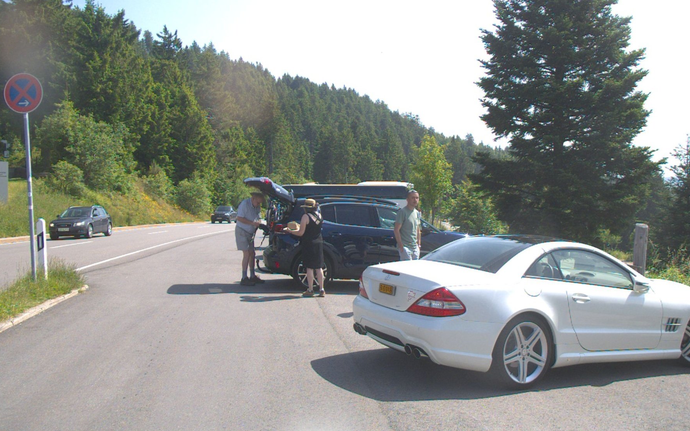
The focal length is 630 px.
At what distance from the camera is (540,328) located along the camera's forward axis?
5.58m

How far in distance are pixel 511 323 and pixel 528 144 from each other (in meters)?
14.7

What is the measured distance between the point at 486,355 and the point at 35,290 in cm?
704

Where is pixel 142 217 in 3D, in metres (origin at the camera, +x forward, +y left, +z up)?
(53.57, 17.33, -0.14)

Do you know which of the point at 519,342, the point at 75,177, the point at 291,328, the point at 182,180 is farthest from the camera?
the point at 182,180

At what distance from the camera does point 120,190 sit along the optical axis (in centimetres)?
5555

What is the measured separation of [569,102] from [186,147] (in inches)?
2602

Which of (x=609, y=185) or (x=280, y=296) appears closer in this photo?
(x=280, y=296)

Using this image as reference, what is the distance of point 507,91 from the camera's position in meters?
21.4

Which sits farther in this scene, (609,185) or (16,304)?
(609,185)

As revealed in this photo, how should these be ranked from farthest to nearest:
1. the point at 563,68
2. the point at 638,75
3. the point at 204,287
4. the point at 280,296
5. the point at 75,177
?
the point at 75,177
the point at 563,68
the point at 638,75
the point at 204,287
the point at 280,296

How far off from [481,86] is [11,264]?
15.7 m

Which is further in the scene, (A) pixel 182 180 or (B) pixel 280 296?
(A) pixel 182 180

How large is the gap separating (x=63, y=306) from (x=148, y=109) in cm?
6542

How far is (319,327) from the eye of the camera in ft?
25.9

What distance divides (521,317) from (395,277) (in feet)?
3.84

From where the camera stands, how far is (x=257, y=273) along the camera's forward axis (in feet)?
40.4

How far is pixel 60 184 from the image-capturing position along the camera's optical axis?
4512 cm

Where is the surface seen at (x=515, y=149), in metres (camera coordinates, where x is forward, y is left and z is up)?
(19.72, -5.35, 1.98)

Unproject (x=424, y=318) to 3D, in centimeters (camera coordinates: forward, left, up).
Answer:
(550, -69, -86)

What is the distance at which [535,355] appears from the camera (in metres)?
5.66

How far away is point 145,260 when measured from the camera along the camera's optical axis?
54.0ft

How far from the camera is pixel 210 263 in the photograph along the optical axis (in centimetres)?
1555
